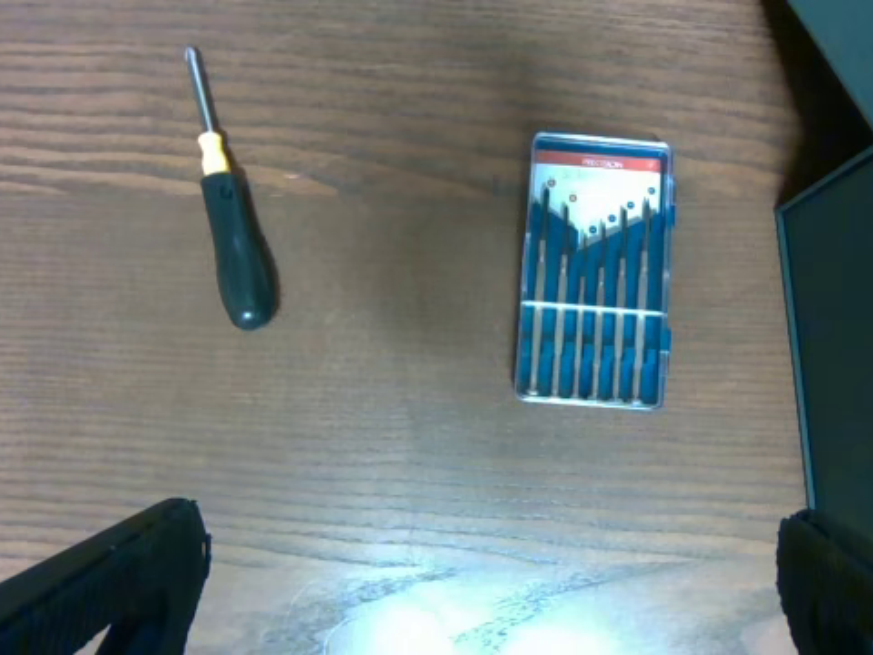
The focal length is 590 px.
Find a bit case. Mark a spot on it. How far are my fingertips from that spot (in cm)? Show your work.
Where the fingertips would meet: at (492, 537), depth ≈ 9.5 cm
Bit case: at (599, 211), depth ≈ 29.6 cm
Ahead = object depth - fingertip depth = 29.6 - 9.5 = 20.1 cm
Right of the fingertips ≈ 5.1 cm
Down from the fingertips ≈ -9.2 cm
Total distance = √(ahead² + right² + down²) = √(20.1² + 5.1² + (-9.2)²) = 22.7 cm
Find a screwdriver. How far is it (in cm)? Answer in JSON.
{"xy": [240, 246], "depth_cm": 27.5}
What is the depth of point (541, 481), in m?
0.28
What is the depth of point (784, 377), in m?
0.29
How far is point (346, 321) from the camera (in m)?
0.29
